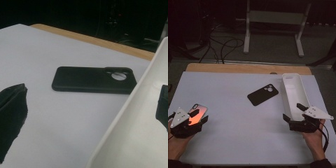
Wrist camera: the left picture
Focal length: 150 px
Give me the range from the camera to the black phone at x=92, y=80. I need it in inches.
The black phone at x=92, y=80 sits about 12in away.

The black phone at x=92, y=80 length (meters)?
around 0.16m

